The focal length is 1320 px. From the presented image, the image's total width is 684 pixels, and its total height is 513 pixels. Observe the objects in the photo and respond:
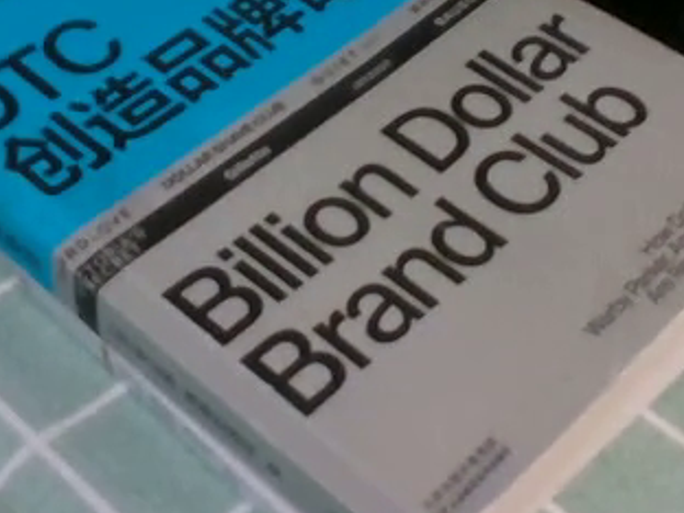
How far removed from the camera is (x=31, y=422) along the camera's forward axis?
1.066ft

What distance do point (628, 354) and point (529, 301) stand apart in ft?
0.083

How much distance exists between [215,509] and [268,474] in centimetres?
2.4

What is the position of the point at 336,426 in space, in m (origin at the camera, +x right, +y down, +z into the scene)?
(-0.001, 0.037, 0.289)

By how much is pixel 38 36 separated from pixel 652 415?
191mm

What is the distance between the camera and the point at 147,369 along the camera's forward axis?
31.2cm

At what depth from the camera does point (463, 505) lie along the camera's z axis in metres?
0.279

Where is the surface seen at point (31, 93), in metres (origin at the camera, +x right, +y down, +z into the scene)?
(-0.082, -0.043, 0.347)

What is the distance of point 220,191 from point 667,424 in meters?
0.125

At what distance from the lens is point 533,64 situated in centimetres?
36.3

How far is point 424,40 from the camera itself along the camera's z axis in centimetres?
36.7

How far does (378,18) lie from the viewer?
1.221 feet

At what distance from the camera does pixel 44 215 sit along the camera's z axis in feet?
1.053

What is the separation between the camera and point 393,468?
283 millimetres

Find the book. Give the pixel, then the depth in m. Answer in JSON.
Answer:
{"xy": [318, 178], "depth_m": 0.332}
